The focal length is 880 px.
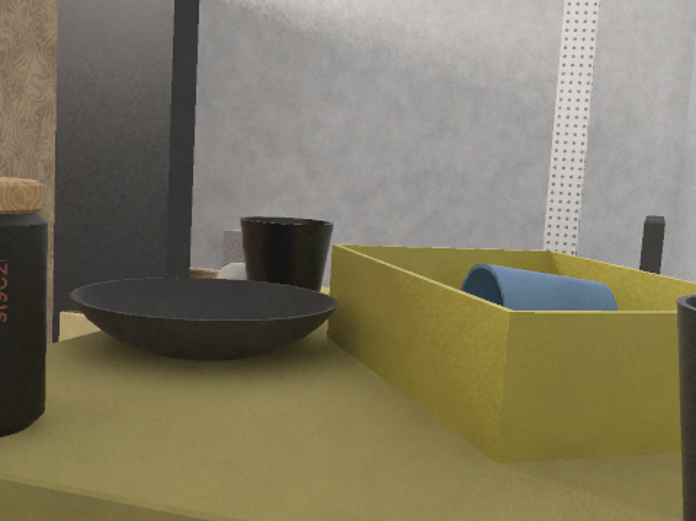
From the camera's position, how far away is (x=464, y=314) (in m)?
0.465

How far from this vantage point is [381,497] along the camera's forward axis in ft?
1.232

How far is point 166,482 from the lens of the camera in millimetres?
380

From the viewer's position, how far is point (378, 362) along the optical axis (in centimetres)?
59.2

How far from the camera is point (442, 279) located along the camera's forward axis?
0.729 metres

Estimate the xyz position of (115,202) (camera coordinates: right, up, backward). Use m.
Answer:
(-0.582, 0.145, -2.239)

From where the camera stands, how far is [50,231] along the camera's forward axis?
110.6 centimetres

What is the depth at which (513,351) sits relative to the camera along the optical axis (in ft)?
1.380

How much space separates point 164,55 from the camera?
215.7cm

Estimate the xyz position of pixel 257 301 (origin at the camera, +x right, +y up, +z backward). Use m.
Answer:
(-0.073, -0.033, -0.720)

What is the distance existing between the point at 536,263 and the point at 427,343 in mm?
272

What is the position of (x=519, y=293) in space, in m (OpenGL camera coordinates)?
(0.112, -0.022, -0.571)

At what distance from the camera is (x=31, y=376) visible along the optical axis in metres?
0.432

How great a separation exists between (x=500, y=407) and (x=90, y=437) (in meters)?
0.200
